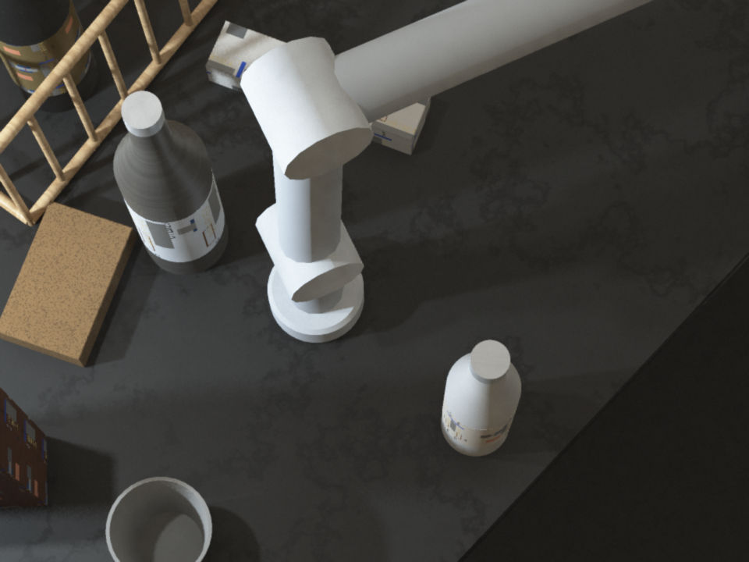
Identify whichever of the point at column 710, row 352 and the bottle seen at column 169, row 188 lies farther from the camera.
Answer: The point at column 710, row 352
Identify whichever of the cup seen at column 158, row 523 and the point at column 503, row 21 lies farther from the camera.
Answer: The cup seen at column 158, row 523
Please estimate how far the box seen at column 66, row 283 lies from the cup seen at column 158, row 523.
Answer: Roughly 0.22 metres
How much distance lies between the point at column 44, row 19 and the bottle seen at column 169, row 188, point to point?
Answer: Roughly 0.19 metres
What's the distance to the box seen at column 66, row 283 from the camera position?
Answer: Roughly 1.54 metres
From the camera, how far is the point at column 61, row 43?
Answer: Roughly 1.50 metres
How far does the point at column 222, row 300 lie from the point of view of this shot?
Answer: Roughly 1.57 metres
